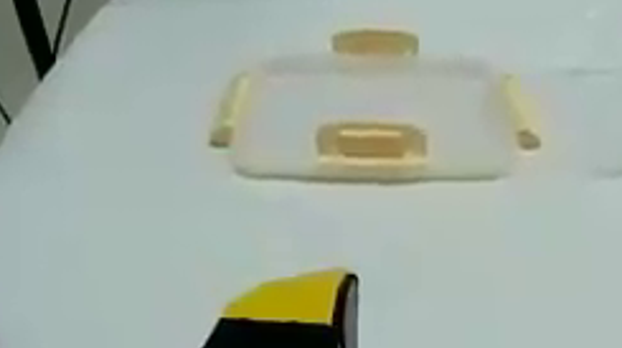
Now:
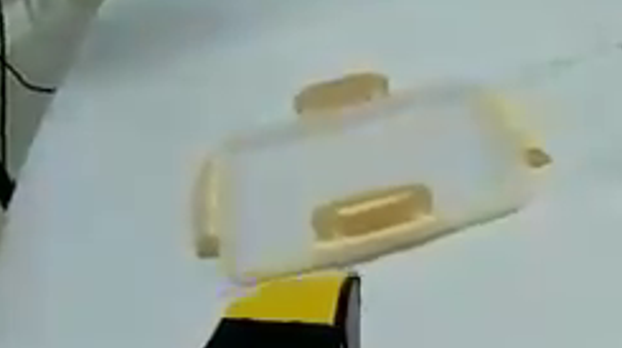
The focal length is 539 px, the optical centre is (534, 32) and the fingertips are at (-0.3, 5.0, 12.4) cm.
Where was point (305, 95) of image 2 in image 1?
[343, 37]
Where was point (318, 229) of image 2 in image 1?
[320, 144]
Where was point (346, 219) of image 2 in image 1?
[346, 141]
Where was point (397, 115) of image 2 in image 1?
[417, 74]
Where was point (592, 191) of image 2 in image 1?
[574, 181]
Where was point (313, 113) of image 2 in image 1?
[345, 54]
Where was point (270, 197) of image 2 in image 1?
[287, 114]
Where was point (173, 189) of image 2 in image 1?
[205, 87]
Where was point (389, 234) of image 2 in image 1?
[381, 165]
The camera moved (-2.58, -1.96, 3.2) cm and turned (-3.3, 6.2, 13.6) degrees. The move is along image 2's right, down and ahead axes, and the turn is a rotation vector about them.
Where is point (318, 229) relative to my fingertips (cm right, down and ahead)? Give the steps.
Match in image 1: (320, 144)
Lens distortion: too large to triangulate
Estimated depth ≈ 22.9 cm
Right of the camera ≈ -10.3 cm
Down from the camera ≈ 9.4 cm
From the fingertips = (right, down, depth) - fingertips = (-10.3, 9.4, 22.9) - (-0.3, 5.0, 12.4) = (-10.0, 4.4, 10.5) cm
If I closed now, would that point be between the fingertips? no
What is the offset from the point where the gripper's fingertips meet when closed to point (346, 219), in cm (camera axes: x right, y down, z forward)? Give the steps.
Match in image 1: (346, 141)
Lens distortion: too large to triangulate
Estimated depth ≈ 23.1 cm
Right of the camera ≈ -8.8 cm
Down from the camera ≈ 8.8 cm
From the fingertips = (right, down, depth) - fingertips = (-8.8, 8.8, 23.1) - (-0.3, 5.0, 12.4) = (-8.5, 3.8, 10.7) cm
If I closed now, would that point be between the fingertips? no
